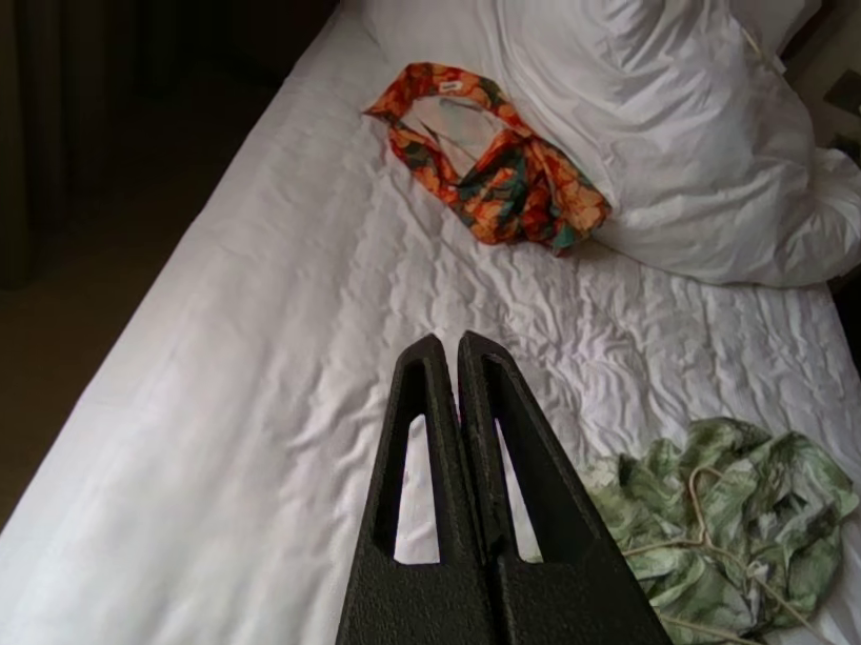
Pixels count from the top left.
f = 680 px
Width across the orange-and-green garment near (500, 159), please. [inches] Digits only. 8
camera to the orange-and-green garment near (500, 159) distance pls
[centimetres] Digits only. 110
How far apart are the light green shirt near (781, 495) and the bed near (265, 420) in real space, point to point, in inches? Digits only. 28
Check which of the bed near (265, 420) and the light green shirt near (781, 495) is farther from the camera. light green shirt
